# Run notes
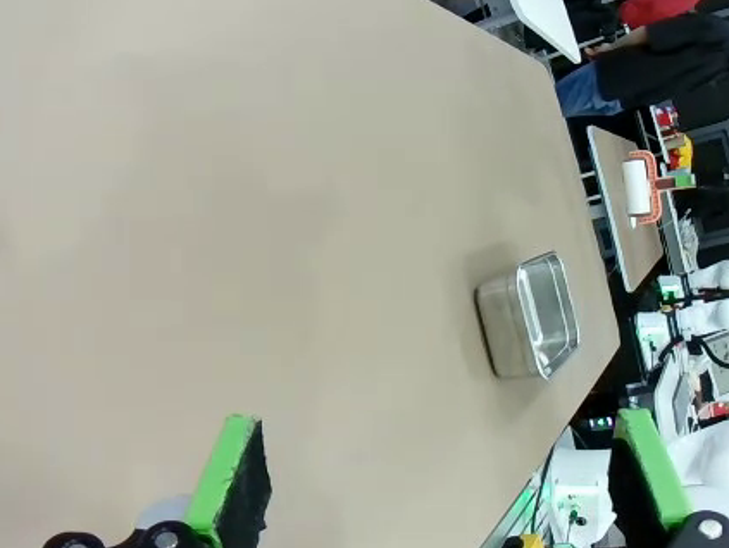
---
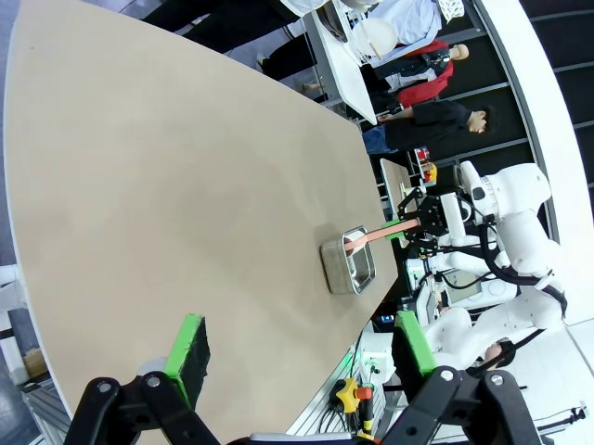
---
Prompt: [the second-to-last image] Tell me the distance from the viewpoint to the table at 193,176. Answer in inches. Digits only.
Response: 14.5

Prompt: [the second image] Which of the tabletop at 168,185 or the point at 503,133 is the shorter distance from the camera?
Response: tabletop at 168,185

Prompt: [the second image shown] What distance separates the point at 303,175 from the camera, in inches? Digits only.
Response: 26.6

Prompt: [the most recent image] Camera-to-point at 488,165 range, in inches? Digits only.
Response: 166.0

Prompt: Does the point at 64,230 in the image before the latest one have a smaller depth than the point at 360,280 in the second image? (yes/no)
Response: Yes.

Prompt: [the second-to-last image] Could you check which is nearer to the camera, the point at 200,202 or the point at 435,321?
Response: point at 200,202

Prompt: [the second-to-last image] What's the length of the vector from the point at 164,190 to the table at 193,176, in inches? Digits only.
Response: 1.0

